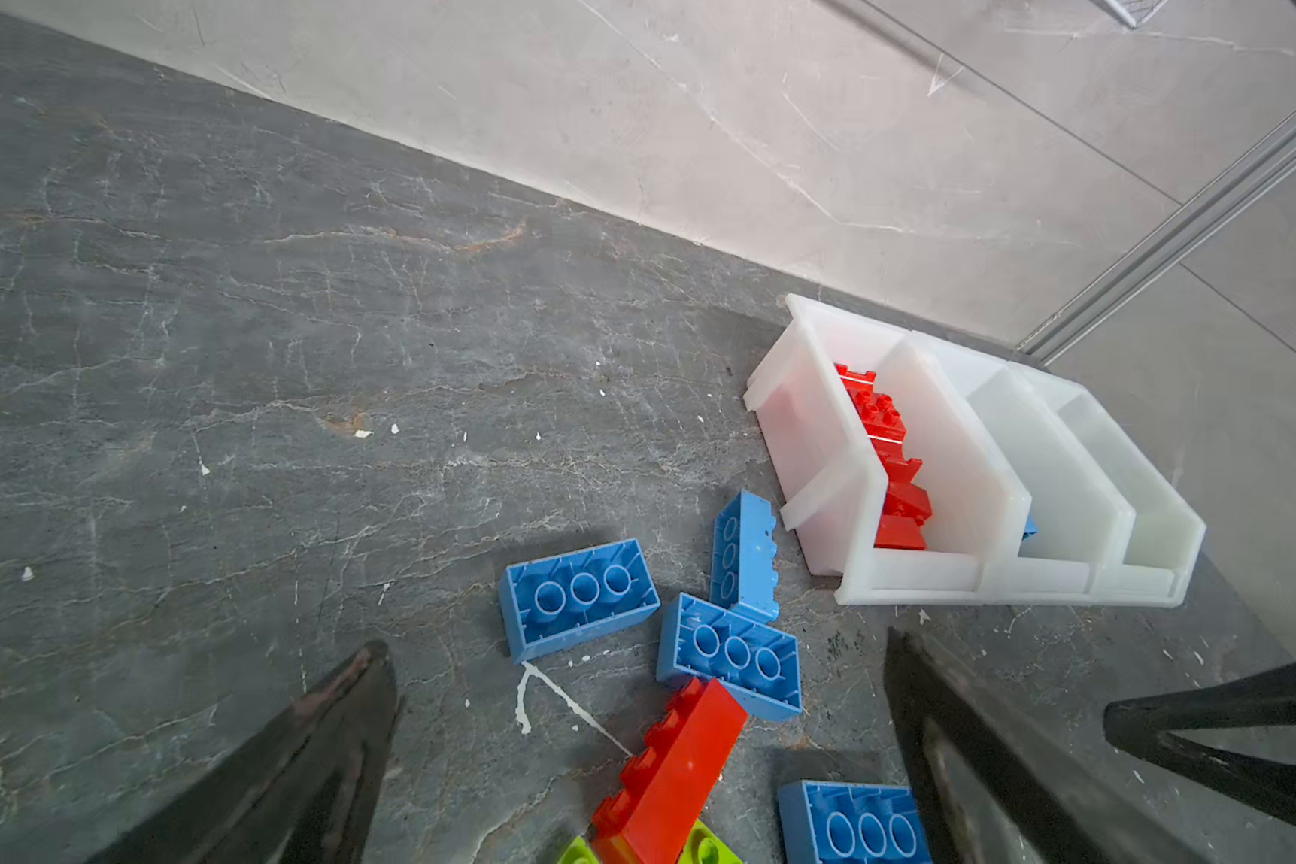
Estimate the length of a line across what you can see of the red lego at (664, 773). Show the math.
Actual size: about 2.9 cm
Endpoints: (633, 758), (708, 795)
Apparent size = sqrt((708 - 633)^2 + (795 - 758)^2) = 84 px
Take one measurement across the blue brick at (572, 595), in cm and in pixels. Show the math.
Actual size: about 6.8 cm
Endpoints: (504, 618), (648, 571)
Apparent size = sqrt((648 - 504)^2 + (618 - 571)^2) = 151 px
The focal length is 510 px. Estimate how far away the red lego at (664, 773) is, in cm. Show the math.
Distance from the camera = focal length * actual size / apparent size = 510 * 2.9 / 84 = 17.6 cm
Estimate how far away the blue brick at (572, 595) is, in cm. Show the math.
Distance from the camera = focal length * actual size / apparent size = 510 * 6.8 / 151 = 23.0 cm
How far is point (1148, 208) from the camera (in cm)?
63.3
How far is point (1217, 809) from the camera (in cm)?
32.3
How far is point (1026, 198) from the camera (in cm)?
59.2
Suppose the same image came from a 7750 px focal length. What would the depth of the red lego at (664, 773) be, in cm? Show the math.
Distance from the camera = focal length * actual size / apparent size = 7750 * 2.9 / 84 = 267.6 cm
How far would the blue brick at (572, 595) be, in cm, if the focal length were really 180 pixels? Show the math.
Distance from the camera = focal length * actual size / apparent size = 180 * 6.8 / 151 = 8.1 cm
